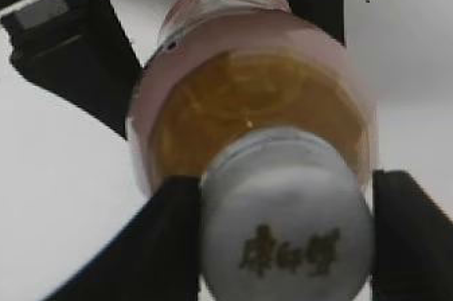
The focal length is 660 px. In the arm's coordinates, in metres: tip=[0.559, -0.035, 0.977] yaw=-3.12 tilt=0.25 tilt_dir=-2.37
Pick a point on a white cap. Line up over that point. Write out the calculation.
White cap: pixel (289, 245)
Going straight down, the gripper lands at: (290, 224)
Gap right in the picture ≈ -0.004 m
Gap up in the picture ≈ 0.006 m, after correcting for the viewing angle (in raw pixels, the point is below the landing spot)
Picture right, in the arm's axes = (cos(yaw), sin(yaw)) = (cos(-3.12), sin(-3.12)) = (-1.000, -0.022)
Picture up, in the arm's axes = (-sin(yaw), cos(yaw)) = (0.022, -1.000)
Move = gap right × picture right + gap up × picture up = -0.004 × (-1.000, -0.022) + 0.006 × (0.022, -1.000) = (0.004, -0.006) m
Target = tip + move = (0.559, -0.035) + (0.004, -0.006) = (0.563, -0.041) m
Distance to move = √(0.004² + (-0.006)²) = 0.007 m
Lined up before the move (within 0.02 m)? 0.007 < 0.02, so yes
